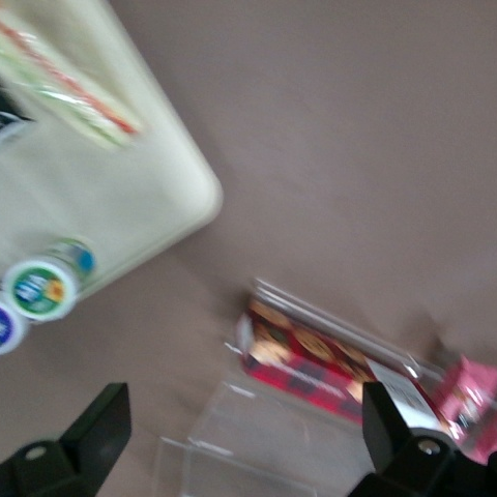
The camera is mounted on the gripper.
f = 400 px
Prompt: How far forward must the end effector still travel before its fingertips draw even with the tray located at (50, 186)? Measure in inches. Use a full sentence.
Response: In the gripper's forward direction, the gap from the tips to the tray located at (50, 186) measures 9.9 inches.

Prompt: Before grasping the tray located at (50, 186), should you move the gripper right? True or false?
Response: False

